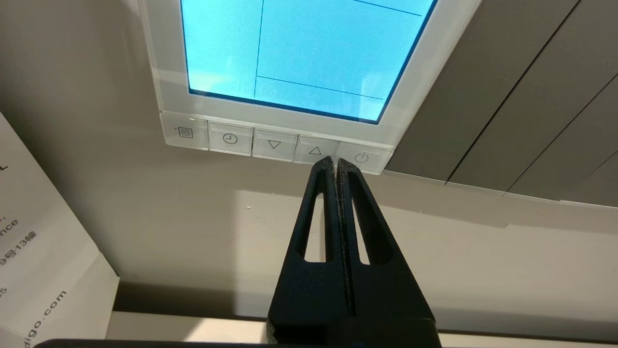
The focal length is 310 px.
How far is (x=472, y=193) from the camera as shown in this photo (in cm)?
17.0

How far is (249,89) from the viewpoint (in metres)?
0.104

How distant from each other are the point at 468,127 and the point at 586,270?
220 millimetres

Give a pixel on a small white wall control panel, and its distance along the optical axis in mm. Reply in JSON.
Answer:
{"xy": [299, 63], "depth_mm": 97}

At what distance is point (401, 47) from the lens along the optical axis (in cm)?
9.3

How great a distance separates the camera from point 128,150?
14.6cm

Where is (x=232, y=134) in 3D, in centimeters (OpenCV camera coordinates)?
(-2.9, -1.6, 11.7)

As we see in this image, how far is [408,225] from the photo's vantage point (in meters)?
0.195

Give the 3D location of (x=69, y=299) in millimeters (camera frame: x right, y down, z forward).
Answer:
(-145, 73, 187)

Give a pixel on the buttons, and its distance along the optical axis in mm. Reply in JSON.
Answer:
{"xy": [275, 143], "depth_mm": 121}

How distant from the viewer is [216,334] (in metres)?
0.237

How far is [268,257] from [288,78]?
15.6 cm

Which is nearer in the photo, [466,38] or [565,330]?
[466,38]

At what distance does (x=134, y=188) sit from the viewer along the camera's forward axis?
0.168 m

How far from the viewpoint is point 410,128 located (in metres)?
0.119

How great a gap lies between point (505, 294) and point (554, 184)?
0.186m

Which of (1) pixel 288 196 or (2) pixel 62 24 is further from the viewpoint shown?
(1) pixel 288 196

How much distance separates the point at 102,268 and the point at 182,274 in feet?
0.185

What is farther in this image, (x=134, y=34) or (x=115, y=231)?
(x=115, y=231)
